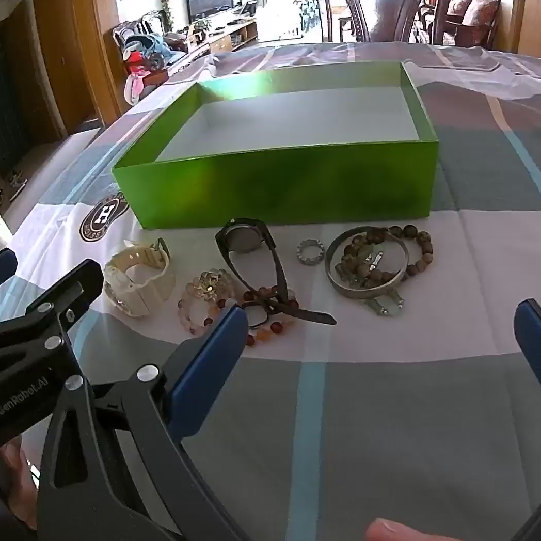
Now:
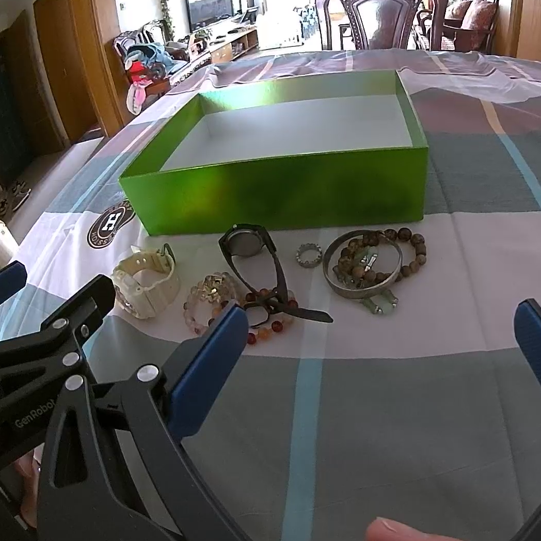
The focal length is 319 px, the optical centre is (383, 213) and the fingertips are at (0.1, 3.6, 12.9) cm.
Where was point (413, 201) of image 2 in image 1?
[421, 196]
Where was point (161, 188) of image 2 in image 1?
[156, 179]
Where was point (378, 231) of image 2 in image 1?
[383, 227]
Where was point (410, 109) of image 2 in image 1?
[417, 101]
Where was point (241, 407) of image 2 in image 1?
[240, 409]
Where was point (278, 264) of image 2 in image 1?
[278, 262]
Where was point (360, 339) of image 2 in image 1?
[364, 341]
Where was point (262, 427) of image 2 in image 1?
[263, 432]
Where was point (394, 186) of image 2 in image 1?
[400, 180]
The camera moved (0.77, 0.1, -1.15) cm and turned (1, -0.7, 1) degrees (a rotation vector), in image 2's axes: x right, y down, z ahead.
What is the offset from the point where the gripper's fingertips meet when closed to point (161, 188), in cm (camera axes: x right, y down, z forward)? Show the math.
In image 1: (156, 179)
Lens distortion: too large to triangulate
Depth ≈ 22.5 cm
Right of the camera ≈ -19.0 cm
Down from the camera ≈ -2.1 cm
From the fingertips = (right, down, depth) − fingertips = (-19.0, -2.1, 22.5) − (0.1, 3.6, 12.9) = (-19.1, -5.7, 9.6) cm
Is that point where the fingertips would close? no
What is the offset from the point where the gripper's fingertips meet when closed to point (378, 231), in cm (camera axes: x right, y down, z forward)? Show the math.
In image 1: (383, 227)
Lens distortion: small
Without the rotation = (383, 227) rotated by (-1, 0.7, -1) degrees = (387, 233)
Parallax in x = 387 − 378 = 9 px, too small to triangulate
Depth ≈ 25.6 cm
Right of the camera = (x − centre x) × depth ÷ focal length = (378 − 383) × 25.6 ÷ 319 = -0.4 cm
Down from the camera = (y − centre y) × depth ÷ focal length = (231 − 213) × 25.6 ÷ 319 = 1.4 cm
From the fingertips = (right, down, depth) − fingertips = (-0.4, 1.4, 25.6) − (0.1, 3.6, 12.9) = (-0.5, -2.2, 12.7) cm
Is that point where the fingertips would close? no
